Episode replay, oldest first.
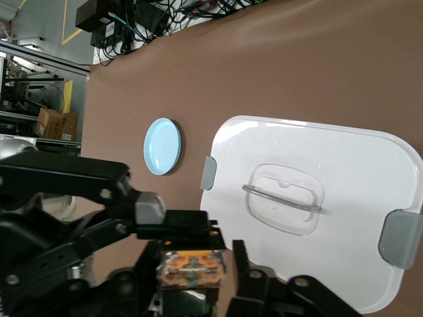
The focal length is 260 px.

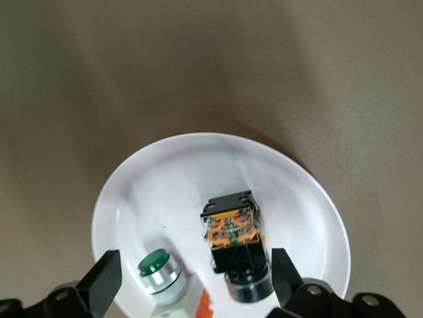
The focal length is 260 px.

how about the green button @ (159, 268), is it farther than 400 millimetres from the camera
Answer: No
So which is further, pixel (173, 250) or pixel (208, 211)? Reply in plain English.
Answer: Pixel (173, 250) is further.
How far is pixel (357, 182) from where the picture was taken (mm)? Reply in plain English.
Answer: That's 164 millimetres.
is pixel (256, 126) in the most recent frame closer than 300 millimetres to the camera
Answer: Yes
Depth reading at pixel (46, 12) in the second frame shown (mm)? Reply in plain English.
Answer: Roughly 173 millimetres from the viewpoint.
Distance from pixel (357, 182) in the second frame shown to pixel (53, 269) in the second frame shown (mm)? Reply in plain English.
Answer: About 265 millimetres, straight-line.
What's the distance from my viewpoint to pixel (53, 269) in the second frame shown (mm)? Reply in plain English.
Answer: I'd say 234 millimetres.
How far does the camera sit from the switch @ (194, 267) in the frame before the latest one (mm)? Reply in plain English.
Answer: That's 143 millimetres.
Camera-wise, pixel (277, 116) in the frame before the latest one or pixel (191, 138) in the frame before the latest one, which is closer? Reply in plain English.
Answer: Pixel (277, 116) in the frame before the latest one is closest.
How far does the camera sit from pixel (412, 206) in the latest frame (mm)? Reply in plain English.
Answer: Depth: 162 millimetres.
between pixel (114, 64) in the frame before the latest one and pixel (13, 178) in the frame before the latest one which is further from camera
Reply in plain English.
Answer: Pixel (114, 64) in the frame before the latest one, by depth.
